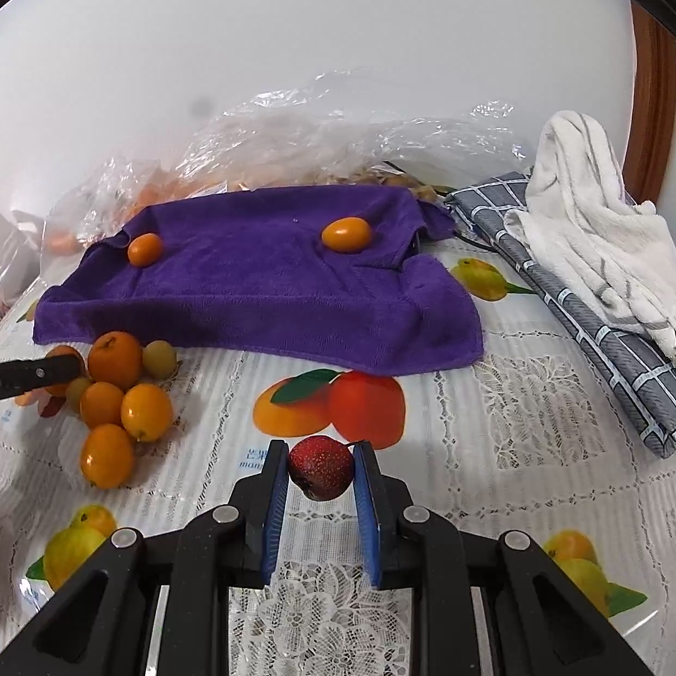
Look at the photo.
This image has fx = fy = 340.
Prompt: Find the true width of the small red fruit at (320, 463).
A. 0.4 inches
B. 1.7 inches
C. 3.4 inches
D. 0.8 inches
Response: D

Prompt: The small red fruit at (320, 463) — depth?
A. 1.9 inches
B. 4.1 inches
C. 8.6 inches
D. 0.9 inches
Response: B

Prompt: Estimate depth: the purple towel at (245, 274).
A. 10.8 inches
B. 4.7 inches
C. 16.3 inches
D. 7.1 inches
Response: A

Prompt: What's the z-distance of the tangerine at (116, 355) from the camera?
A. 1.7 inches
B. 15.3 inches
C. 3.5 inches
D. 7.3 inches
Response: D

